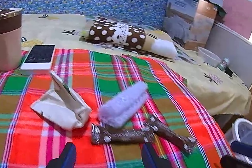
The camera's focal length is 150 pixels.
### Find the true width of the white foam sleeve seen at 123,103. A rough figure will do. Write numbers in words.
forty-one millimetres

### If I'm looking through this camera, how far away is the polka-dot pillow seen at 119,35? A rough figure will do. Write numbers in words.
six hundred seventy-three millimetres

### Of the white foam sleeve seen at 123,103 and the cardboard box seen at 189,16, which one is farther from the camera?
the cardboard box

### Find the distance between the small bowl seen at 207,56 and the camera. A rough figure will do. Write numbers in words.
nine hundred forty-nine millimetres

